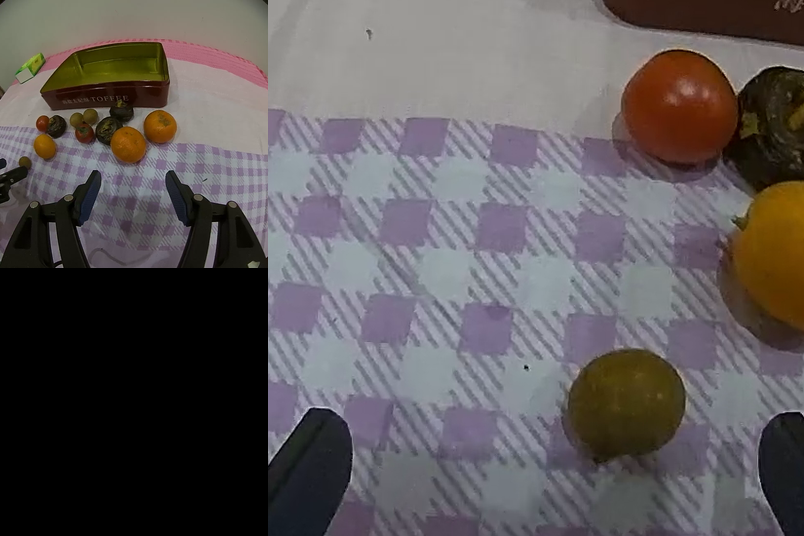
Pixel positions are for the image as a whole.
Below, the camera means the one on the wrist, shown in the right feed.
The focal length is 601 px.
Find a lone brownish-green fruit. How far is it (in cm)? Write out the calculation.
Location: (628, 404)
Endpoints: (564, 414), (686, 393)
Span in the image = sqrt((686 - 564)**2 + (414 - 393)**2) = 124 px
Real span ~ 2.7 cm
Distance = focal length * real span / span in the image = 601 * 2.7 / 124 = 13.1 cm
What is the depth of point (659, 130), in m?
0.152
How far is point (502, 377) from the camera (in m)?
0.145
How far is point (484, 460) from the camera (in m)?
0.137
